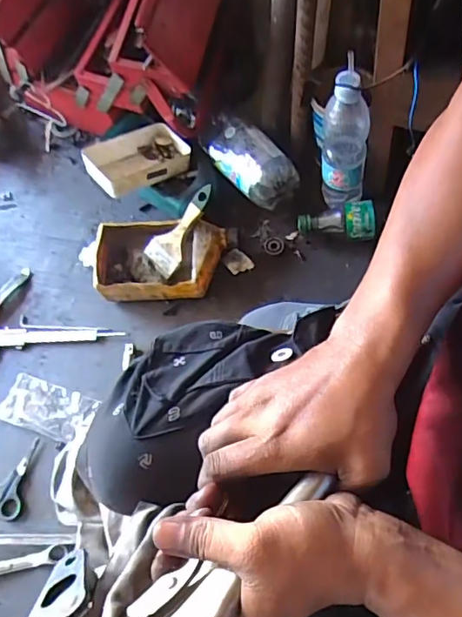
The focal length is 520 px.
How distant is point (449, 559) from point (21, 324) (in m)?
0.76

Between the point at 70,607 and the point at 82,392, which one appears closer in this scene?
the point at 70,607

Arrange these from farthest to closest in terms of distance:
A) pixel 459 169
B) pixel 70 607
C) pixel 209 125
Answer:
pixel 209 125 > pixel 459 169 > pixel 70 607

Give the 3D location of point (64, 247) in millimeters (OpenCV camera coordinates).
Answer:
(-267, -93, 918)

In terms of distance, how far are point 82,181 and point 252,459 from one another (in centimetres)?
78.6

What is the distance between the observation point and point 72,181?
0.99 m

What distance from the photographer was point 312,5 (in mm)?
708

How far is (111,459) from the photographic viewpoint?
1.315ft

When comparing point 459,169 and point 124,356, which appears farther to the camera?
point 124,356

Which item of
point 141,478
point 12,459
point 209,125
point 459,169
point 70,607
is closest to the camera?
point 70,607

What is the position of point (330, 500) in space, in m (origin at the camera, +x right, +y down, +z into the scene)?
(0.058, 0.113, 0.284)

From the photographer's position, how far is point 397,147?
750 mm

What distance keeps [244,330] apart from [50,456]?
45.6 cm

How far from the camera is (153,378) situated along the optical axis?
0.42 m

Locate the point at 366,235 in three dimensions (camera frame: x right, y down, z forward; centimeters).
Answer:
(21.7, -11.2, 80.6)

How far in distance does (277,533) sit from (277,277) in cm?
61.9

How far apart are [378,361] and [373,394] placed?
20 mm

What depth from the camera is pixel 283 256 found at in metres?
0.85

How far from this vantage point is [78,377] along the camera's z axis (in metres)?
0.81

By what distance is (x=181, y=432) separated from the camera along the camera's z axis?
39.5cm

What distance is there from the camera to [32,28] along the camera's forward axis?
0.91 m

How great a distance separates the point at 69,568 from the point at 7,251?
708mm

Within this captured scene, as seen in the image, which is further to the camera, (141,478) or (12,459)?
(12,459)
